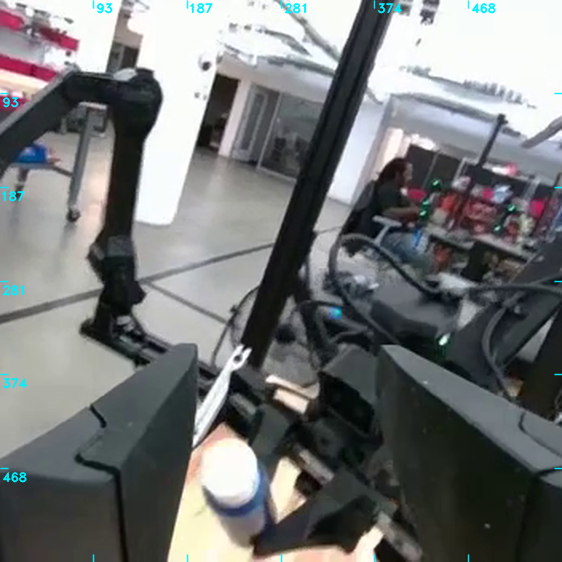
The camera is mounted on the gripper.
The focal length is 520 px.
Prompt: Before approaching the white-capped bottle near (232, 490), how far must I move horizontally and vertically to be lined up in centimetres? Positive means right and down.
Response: (-1.4, +12.3)

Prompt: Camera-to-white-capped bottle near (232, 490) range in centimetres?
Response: 24.2

